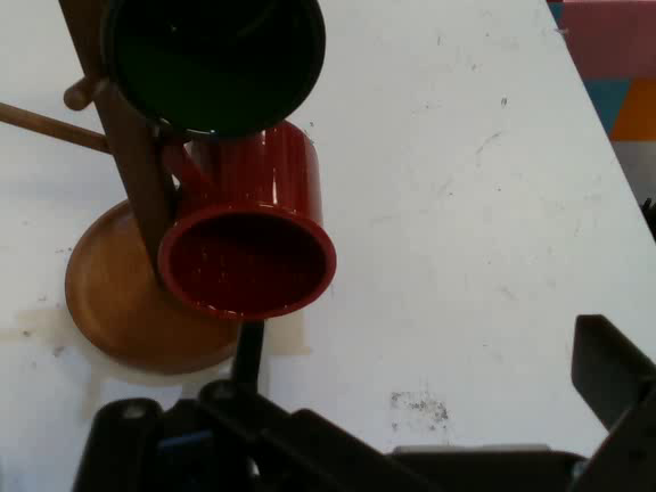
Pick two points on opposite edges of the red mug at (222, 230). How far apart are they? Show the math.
Real span ≈ 8.9 cm
Opposite edges: (162, 242), (320, 211)
Span in the image = √((320 - 162)² + (242 - 211)²) = 161 px
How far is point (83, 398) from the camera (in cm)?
43.7
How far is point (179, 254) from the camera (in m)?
0.411
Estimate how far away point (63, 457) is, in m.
0.413
